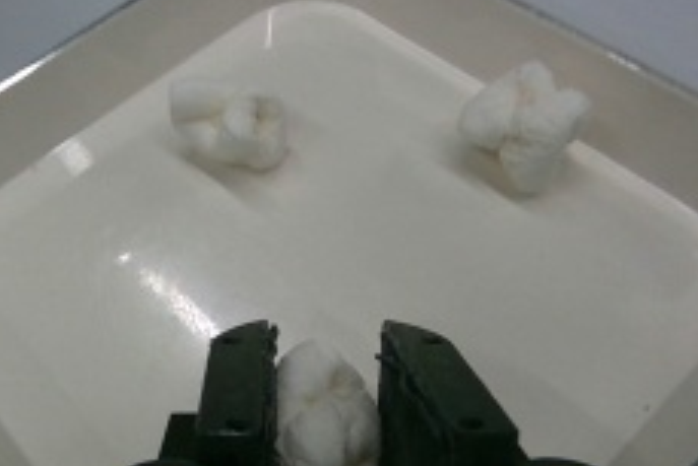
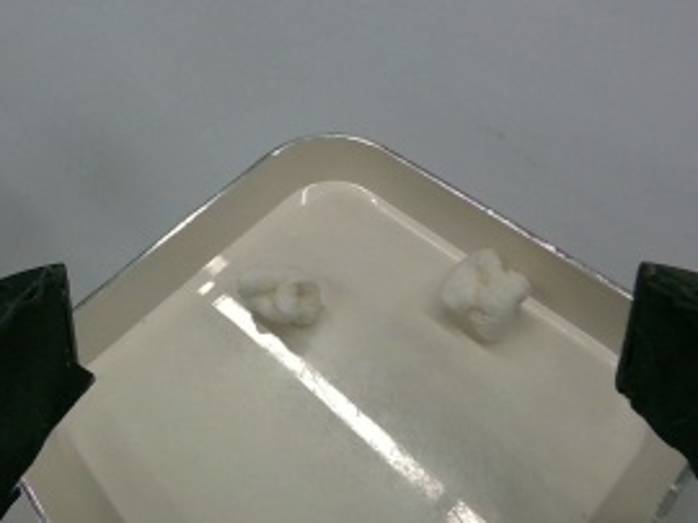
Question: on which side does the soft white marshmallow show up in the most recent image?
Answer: right

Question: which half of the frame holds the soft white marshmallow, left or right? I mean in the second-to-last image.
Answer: left

